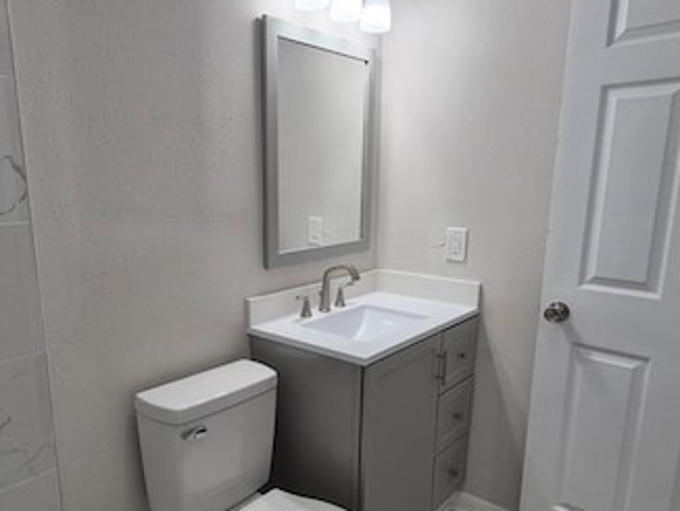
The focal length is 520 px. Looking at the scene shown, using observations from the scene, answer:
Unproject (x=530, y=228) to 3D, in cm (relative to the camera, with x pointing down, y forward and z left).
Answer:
(-9, 184, -64)

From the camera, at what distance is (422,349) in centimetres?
166

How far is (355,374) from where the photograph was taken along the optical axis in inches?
56.0

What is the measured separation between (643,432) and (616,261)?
0.50 m

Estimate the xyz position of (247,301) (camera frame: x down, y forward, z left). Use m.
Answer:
(0.15, 1.63, 0.31)

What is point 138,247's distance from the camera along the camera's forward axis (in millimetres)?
1310

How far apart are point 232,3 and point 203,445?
1228mm

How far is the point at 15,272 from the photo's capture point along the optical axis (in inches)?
41.4

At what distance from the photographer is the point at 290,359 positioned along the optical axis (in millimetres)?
1563

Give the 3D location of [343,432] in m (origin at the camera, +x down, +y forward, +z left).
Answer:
(0.51, 1.47, 0.00)

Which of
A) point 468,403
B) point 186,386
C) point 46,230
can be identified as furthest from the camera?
point 468,403

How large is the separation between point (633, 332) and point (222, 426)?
1.19m

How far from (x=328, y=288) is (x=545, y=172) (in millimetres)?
824

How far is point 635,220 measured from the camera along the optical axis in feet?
5.00

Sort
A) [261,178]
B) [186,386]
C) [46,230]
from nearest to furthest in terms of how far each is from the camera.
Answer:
[46,230] → [186,386] → [261,178]

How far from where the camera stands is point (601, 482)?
1.66 metres

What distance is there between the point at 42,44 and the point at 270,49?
2.21 feet

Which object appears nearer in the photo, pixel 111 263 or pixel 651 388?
pixel 111 263

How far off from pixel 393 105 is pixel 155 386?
54.4 inches

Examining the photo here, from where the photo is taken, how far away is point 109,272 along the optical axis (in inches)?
49.1

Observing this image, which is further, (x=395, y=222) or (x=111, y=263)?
(x=395, y=222)

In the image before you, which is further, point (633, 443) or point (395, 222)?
point (395, 222)

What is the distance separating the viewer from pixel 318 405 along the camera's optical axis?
152 centimetres
